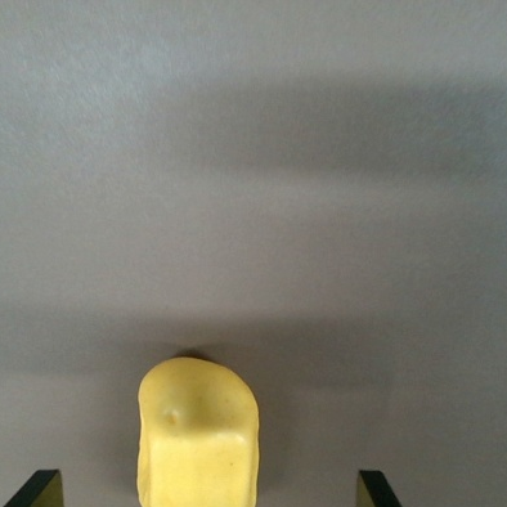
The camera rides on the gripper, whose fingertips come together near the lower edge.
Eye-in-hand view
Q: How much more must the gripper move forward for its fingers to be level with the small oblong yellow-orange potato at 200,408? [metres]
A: 0.025 metres.
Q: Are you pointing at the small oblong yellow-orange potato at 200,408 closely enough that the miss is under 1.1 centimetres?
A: No.
